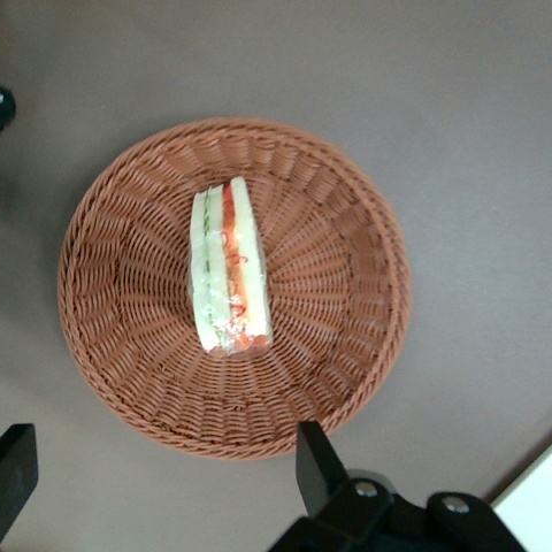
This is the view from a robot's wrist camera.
Q: What's the actual width across the basket near (x=336, y=346)?
1) 475 mm 2) 178 mm 3) 291 mm
A: 3
Q: How far away does the basket near (x=336, y=346) sit from the point where this was shot?
1) 826 mm 2) 417 mm
A: 2
Q: How distant is the sandwich near (x=229, y=268) from the basket near (x=336, y=346)?
1) 372 mm 2) 240 mm 3) 155 mm 4) 577 mm
A: 3
